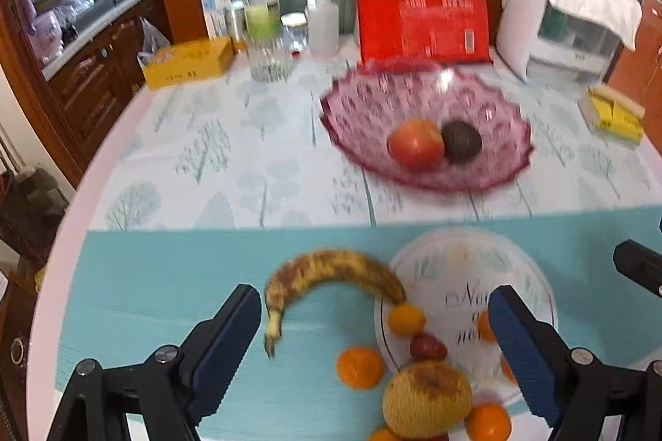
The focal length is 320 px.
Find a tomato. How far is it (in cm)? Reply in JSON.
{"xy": [417, 146], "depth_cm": 36.5}
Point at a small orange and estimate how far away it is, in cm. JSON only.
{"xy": [489, 426], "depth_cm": 20.2}
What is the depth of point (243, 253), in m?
0.329
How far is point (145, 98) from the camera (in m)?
0.508
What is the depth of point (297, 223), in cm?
35.8
